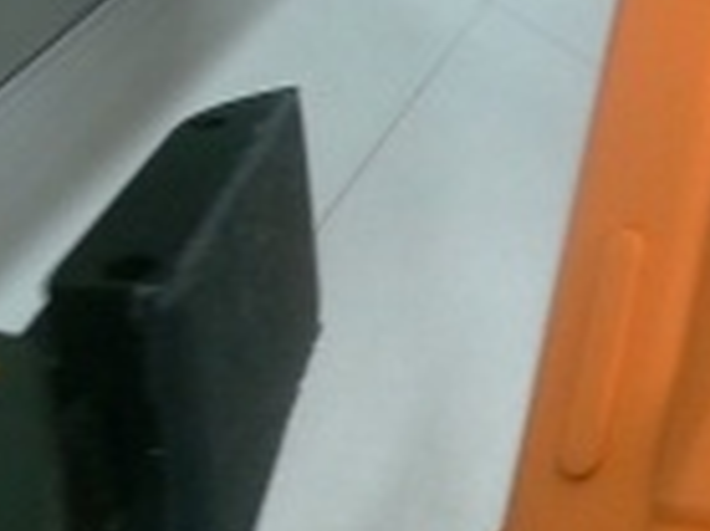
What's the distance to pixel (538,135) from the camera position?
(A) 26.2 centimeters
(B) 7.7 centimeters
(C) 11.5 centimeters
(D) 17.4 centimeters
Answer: (A) 26.2 centimeters
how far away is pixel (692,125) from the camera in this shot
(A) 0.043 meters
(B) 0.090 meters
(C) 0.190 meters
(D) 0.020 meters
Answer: (B) 0.090 meters
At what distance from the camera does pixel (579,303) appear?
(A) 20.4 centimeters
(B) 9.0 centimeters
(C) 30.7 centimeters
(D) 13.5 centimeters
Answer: (B) 9.0 centimeters
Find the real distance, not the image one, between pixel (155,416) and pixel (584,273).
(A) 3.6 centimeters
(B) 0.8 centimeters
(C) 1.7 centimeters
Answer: (A) 3.6 centimeters
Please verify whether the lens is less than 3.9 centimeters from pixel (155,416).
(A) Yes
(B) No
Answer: (B) No
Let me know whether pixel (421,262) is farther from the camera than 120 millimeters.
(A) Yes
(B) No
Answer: (A) Yes
